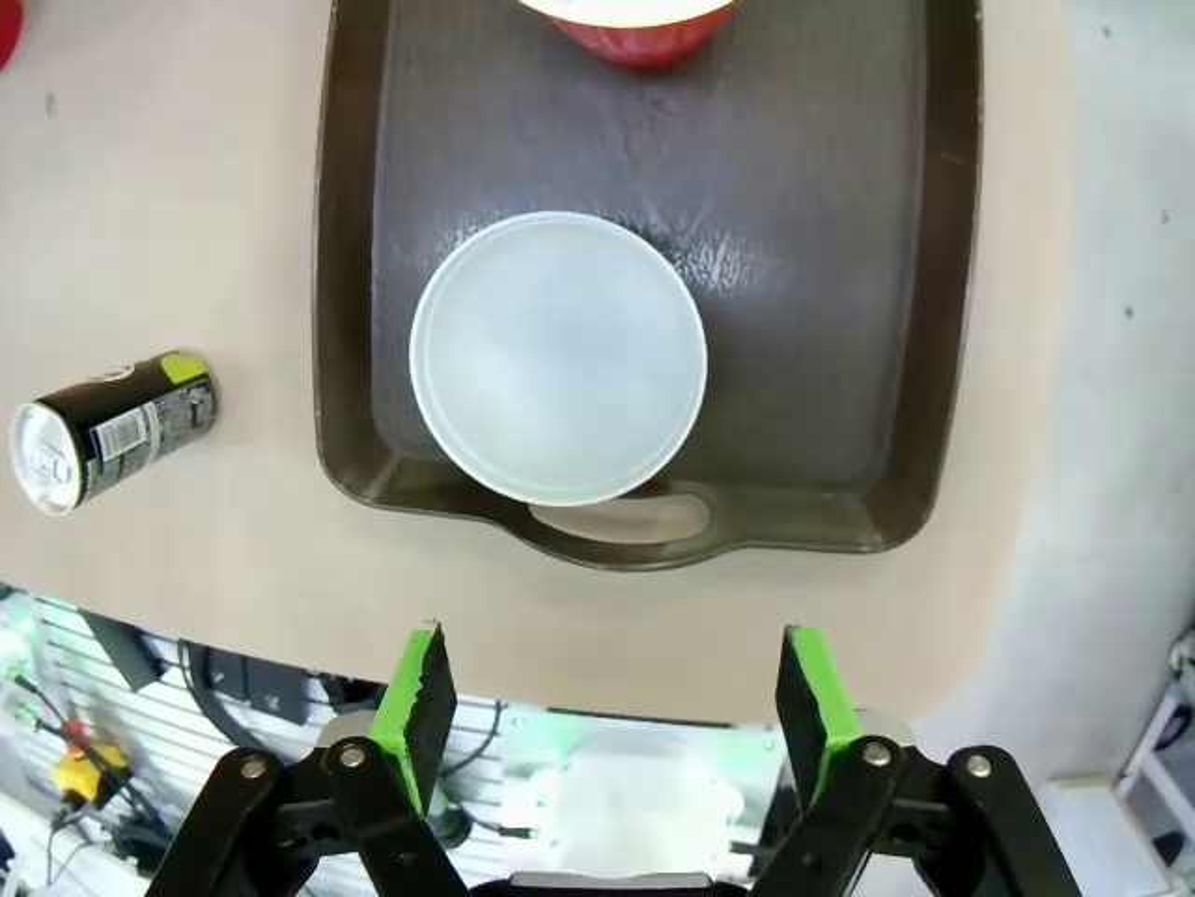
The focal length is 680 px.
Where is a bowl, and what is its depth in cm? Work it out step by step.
Pixel: (557, 337)
Edge pixels: (409, 358), (706, 358)
Span in pixels = 706 - 409 = 297 px
Real span ≈ 11.5 cm
Depth = focal length · real span / span in pixels = 680 · 11.5 / 297 = 26.3 cm
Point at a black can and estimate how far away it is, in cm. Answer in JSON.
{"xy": [98, 430], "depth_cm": 23.4}
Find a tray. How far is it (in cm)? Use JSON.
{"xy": [798, 167], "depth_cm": 27.1}
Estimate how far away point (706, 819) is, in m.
0.48
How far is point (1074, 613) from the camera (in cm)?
124.9
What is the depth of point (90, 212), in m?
0.30
